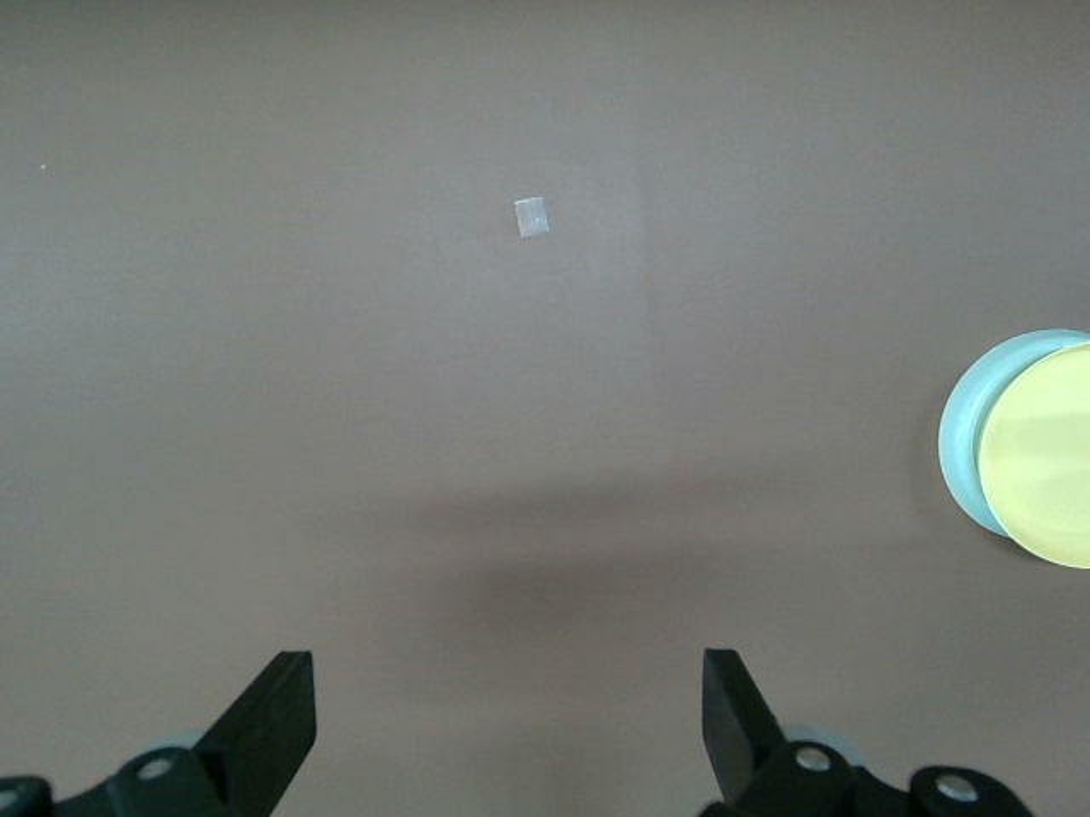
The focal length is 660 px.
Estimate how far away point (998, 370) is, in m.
0.537
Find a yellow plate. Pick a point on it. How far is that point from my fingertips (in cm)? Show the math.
Where the fingertips would meet: at (508, 665), depth ≈ 16.4 cm
Yellow plate: at (1034, 438), depth ≈ 52.0 cm
Forward = object depth - fingertip depth = 52.0 - 16.4 = 35.6 cm
Right of the fingertips ≈ 39.6 cm
Down from the fingertips ≈ -4.4 cm
Total distance = √(forward² + right² + down²) = √(35.6² + 39.6² + (-4.4)²) = 53.4 cm
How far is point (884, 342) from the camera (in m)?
0.552
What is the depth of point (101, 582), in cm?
60.5
